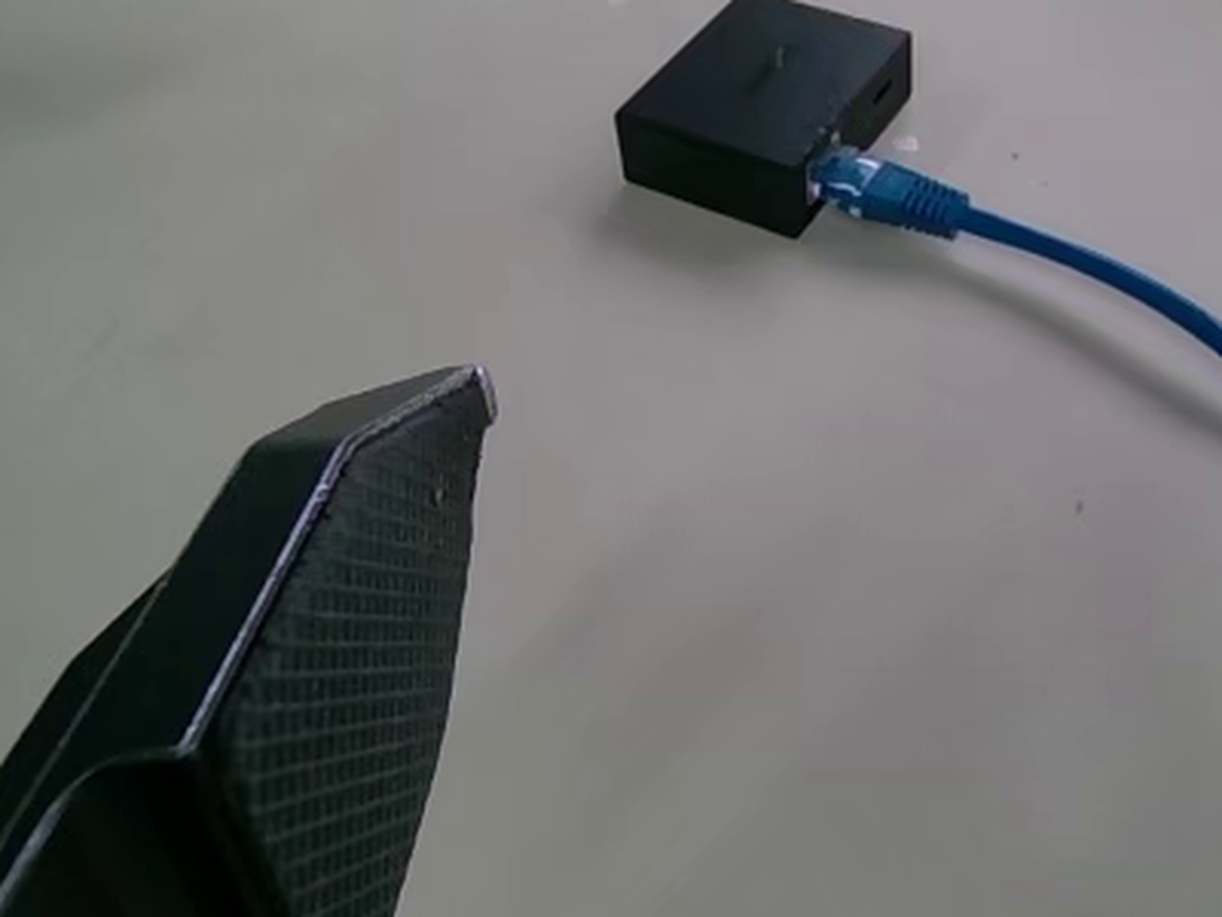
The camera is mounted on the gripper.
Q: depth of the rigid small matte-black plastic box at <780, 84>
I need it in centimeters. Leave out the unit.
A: 25.7
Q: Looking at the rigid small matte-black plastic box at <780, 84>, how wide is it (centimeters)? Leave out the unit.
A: 4.8
